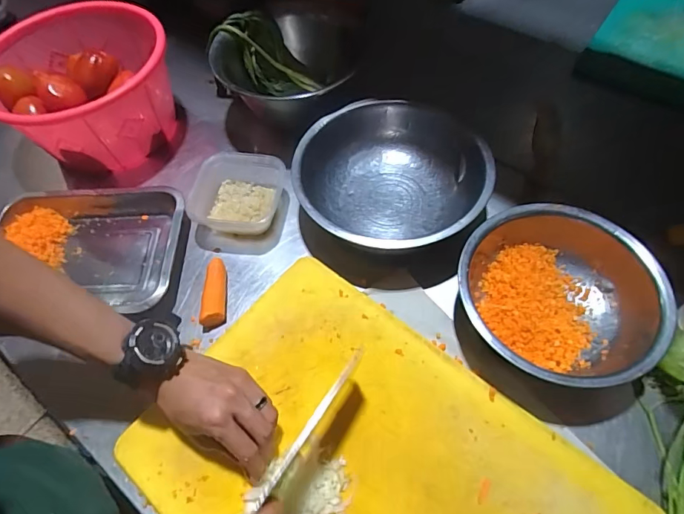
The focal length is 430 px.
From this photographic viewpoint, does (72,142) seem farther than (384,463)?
Yes

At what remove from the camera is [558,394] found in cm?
49.0

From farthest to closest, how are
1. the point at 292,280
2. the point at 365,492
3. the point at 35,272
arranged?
the point at 292,280 → the point at 365,492 → the point at 35,272

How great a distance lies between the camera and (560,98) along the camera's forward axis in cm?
70.2

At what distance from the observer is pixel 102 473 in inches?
17.00

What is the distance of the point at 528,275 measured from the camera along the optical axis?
1.618ft

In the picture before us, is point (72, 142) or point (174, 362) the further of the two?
point (72, 142)

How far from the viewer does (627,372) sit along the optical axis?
1.267 ft

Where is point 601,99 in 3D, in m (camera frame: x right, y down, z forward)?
(0.410, -0.248, 0.680)

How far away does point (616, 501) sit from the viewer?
0.39 m

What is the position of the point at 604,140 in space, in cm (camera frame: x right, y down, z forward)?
(41.3, -18.3, 67.7)

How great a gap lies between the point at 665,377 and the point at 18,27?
92.8 cm

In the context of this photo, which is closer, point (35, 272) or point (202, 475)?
point (35, 272)

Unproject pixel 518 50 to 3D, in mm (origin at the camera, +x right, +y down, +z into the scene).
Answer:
(298, -348, 724)

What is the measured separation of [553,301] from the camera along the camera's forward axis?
484 millimetres

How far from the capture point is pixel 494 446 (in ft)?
1.37

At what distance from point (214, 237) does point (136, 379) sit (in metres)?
0.23

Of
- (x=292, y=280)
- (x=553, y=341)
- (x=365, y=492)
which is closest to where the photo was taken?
(x=365, y=492)

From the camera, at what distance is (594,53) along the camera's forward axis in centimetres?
72.4

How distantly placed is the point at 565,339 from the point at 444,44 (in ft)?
1.75

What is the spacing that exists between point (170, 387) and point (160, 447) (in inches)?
3.19

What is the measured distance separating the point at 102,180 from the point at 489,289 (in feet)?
1.89

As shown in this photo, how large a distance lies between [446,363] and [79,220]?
518 mm
